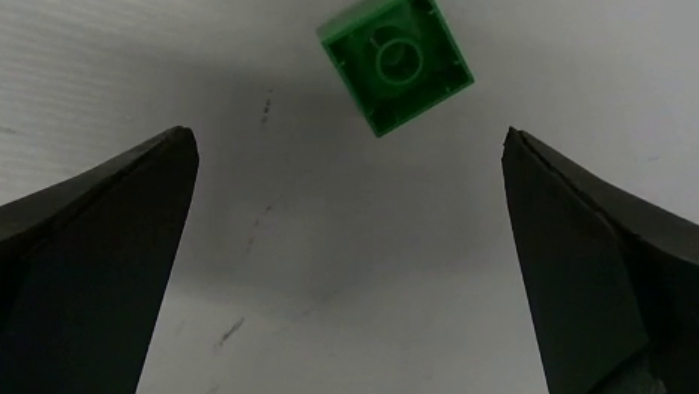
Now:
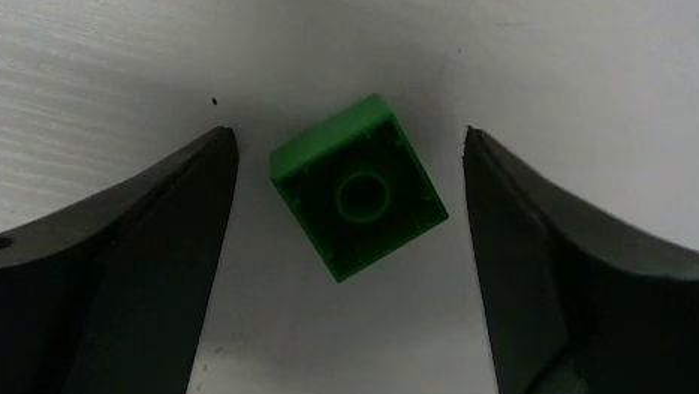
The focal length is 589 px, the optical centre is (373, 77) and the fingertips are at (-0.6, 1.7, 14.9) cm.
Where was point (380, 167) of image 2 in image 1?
[414, 35]
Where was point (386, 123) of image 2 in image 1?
out of view
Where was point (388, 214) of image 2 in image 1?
[421, 78]
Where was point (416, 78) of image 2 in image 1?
out of view
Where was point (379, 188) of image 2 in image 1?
[414, 54]
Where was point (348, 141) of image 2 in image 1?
[388, 8]
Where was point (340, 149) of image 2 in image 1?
[381, 15]
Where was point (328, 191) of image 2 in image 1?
[369, 56]
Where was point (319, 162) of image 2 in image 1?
[362, 27]
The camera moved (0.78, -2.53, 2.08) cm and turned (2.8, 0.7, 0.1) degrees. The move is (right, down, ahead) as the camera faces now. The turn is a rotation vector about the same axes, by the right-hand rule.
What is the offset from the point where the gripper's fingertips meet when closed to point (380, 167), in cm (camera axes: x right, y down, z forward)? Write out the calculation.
Match in image 1: (414, 35)
Lens distortion: small
With the camera's turn undone = (414, 35) rotated by (-2.8, -0.7, -0.1) degrees = (407, 64)
Parallax in y = 64 - 167 = -103 px
Pixels from centre = 64 - 77 = -13 px
Depth = (focal length * move down - pixels from centre * move ahead) / parallax = (589 * (-2.53) - (-13) * 2.08) / (-103) = (-1490.17 - (-27.04)) / (-103) = -1463.13 / (-103) = 14.2 cm
Right of the camera = (x - centre x) * depth / focal length = (380 - 373) * 14.2 / 589 = 0.2 cm
Down from the camera = (y - centre y) * depth / focal length = (167 - 77) * 14.2 / 589 = 2.2 cm
From the fingertips = (right, down, depth) - fingertips = (0.2, 2.2, 14.2) - (-0.6, 1.7, 14.9) = (0.8, 0.5, -0.7) cm
If I closed now, would that point be between the fingertips? yes
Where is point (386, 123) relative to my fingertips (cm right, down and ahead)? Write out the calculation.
Match in image 1: out of view, so can't triangulate
Depth ~ 14.0 cm
Right of the camera = (x - centre x) * depth / focal length = (386 - 373) * 14.0 / 589 = 0.3 cm
Down from the camera = (y - centre y) * depth / focal length = (123 - 77) * 14.0 / 589 = 1.1 cm
From the fingertips = (right, down, depth) - fingertips = (0.3, 1.1, 14.0) - (-0.6, 1.7, 14.9) = (0.9, -0.6, -0.9) cm
If I closed now, would that point be between the fingertips? maybe
